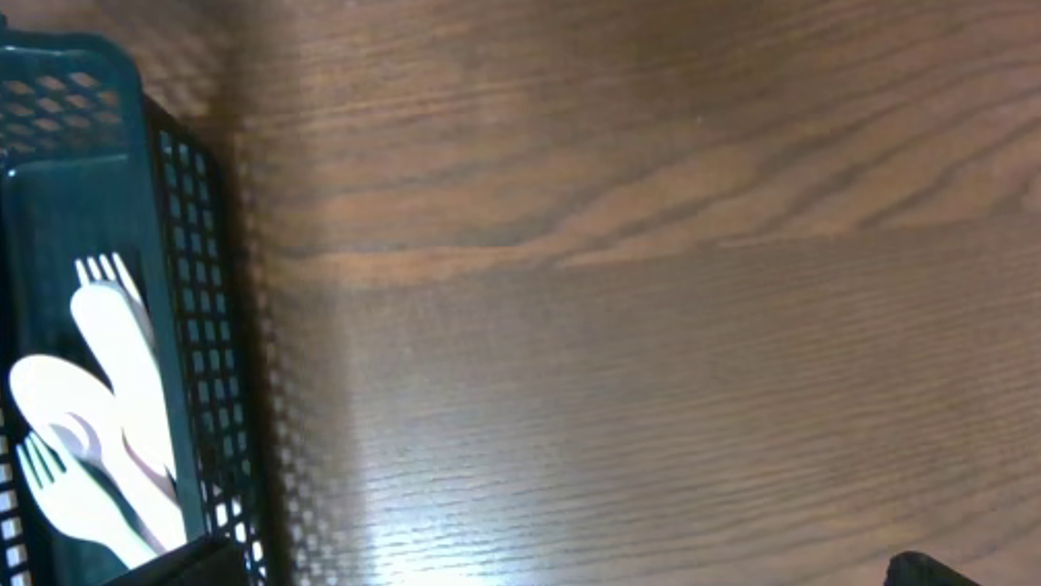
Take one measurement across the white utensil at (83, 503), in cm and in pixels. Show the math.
True span: about 2.4 cm
Edge pixels: (58, 527), (99, 489)
Span in the image = sqrt((99 - 58)^2 + (527 - 489)^2) = 56 px
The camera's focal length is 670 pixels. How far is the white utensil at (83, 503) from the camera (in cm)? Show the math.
Distance = focal length * true span / span in the image = 670 * 2.4 / 56 = 28.7 cm
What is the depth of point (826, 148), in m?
0.314
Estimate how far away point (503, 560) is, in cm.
32.0
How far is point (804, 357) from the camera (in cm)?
31.8
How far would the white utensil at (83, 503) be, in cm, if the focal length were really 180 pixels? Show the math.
Distance = focal length * true span / span in the image = 180 * 2.4 / 56 = 7.7 cm
